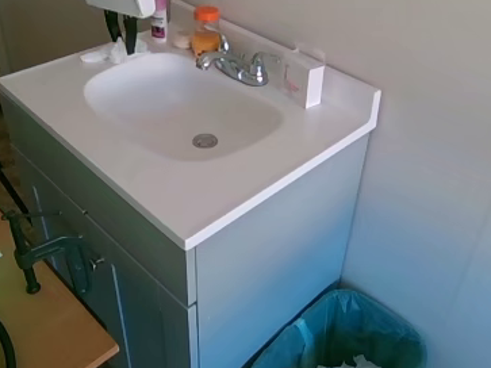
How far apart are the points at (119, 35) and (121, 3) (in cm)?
10.8
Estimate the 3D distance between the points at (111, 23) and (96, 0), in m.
0.06
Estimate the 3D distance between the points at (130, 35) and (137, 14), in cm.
7.7
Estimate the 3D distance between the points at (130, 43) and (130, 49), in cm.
1.3
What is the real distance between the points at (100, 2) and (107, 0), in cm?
2.7
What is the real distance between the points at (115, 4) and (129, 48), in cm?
9.7
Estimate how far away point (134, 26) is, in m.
1.14
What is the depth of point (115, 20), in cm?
117.2
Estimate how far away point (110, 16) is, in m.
1.16
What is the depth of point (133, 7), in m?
1.08
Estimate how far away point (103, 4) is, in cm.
114.4
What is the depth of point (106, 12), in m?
1.16
